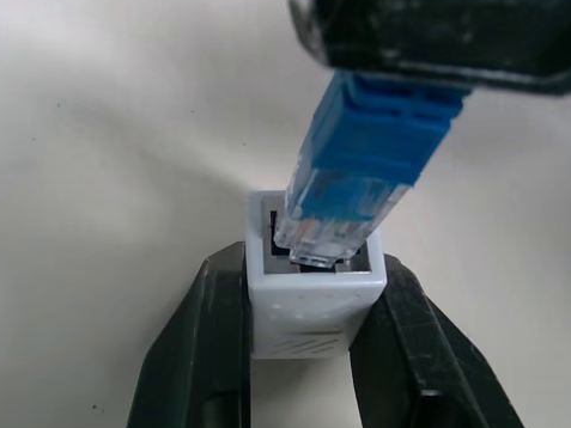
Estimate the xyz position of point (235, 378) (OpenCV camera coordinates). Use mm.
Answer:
(-6, 21, 60)

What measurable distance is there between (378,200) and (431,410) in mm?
28

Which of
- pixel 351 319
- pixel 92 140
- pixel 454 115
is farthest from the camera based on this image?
pixel 92 140

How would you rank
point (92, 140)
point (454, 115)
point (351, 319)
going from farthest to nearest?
point (92, 140)
point (351, 319)
point (454, 115)

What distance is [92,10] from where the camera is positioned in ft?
0.414

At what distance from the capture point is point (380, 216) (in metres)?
0.064

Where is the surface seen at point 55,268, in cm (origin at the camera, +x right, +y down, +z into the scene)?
(-4.9, 1.2, 9.8)

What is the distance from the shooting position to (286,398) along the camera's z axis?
0.092 meters

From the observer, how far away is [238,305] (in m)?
0.071

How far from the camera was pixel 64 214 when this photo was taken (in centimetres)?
10.2

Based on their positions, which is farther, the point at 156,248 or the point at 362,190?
the point at 156,248

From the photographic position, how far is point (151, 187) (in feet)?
0.356

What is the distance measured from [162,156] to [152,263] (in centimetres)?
2.7

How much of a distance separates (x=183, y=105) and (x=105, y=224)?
0.036m

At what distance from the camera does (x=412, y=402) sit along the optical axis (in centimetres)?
6.1

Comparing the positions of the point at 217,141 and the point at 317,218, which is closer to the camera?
the point at 317,218

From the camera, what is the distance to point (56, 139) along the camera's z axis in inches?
4.30

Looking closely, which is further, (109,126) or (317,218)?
(109,126)

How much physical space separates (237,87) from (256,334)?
68 millimetres

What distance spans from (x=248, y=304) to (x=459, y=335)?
0.032 m

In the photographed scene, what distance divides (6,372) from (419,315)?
78 millimetres

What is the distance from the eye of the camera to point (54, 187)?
0.105 meters

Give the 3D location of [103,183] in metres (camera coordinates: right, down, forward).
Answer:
(-0.042, -0.007, 0.107)
